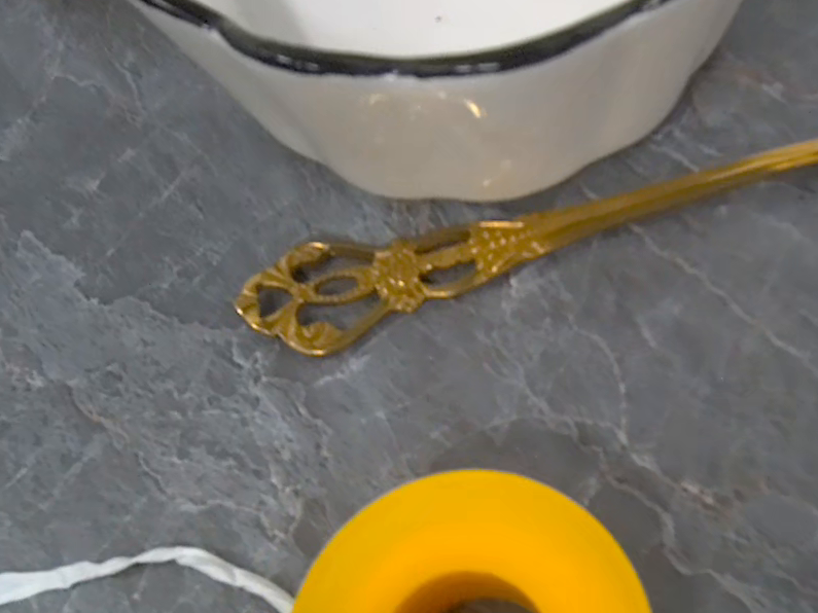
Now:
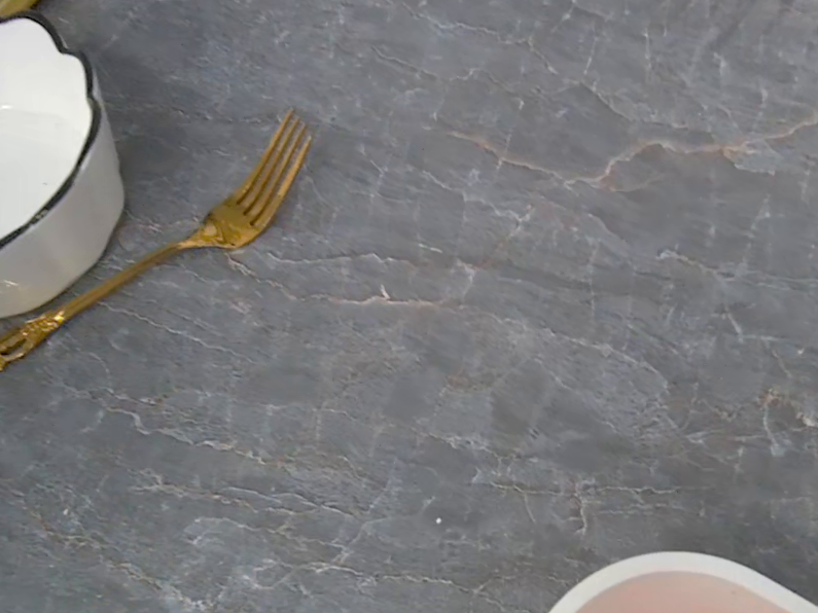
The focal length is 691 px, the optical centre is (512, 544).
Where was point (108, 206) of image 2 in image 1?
[719, 24]
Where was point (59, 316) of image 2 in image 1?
[548, 231]
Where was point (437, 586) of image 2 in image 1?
out of view
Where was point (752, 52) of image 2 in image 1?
out of view
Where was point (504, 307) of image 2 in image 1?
out of view
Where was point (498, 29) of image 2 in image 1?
out of view
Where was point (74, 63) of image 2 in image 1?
out of view
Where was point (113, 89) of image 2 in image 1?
out of view
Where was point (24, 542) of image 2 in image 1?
out of view
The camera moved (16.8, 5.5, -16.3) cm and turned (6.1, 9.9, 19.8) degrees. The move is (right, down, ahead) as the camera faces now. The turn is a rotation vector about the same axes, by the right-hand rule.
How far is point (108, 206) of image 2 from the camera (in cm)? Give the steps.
In image 1: (719, 24)
Lens distortion: small, but non-square pixels can throw off triangulation
Depth ≈ 31.1 cm
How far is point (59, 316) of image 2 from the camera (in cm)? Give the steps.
In image 1: (548, 231)
Lens distortion: small, but non-square pixels can throw off triangulation
Depth ≈ 30.8 cm
